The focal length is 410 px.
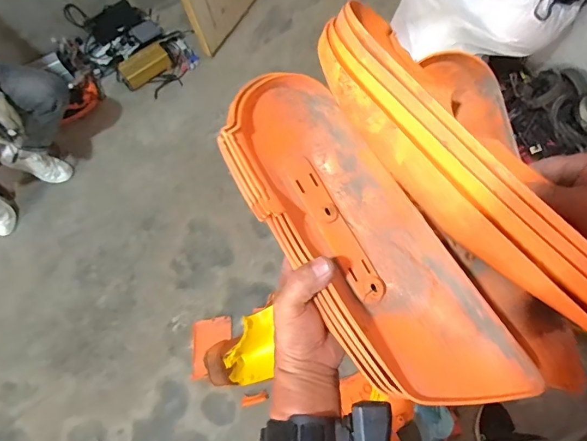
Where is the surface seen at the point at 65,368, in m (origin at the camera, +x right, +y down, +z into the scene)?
(-0.751, 0.488, 1.368)

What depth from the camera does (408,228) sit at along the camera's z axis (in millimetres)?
372

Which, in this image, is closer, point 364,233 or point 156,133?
point 364,233

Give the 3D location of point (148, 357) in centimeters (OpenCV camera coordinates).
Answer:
(-48.3, 45.7, 137.8)

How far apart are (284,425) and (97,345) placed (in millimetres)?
1198

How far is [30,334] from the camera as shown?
4.405 feet

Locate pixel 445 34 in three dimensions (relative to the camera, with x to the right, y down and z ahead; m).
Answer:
(0.404, -0.494, 1.088)

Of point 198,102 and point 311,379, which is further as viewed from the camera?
point 198,102

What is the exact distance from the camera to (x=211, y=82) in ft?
5.868

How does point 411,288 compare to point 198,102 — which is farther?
point 198,102

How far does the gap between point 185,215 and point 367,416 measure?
1.265 meters

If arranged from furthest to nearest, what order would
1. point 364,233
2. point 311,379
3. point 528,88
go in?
point 528,88
point 364,233
point 311,379

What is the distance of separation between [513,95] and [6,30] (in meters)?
1.894

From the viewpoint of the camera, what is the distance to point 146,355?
1.379 metres

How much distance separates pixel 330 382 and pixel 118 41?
1.809m

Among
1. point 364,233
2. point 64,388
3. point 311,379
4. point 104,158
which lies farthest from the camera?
point 104,158

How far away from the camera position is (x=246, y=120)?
35.6cm

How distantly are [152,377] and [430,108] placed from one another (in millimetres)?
1329

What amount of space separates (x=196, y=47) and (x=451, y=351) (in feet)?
5.736

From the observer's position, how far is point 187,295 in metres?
1.408

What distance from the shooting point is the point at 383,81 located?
0.301 meters

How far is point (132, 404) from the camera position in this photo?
1322mm

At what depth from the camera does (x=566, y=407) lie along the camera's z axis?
1.067m
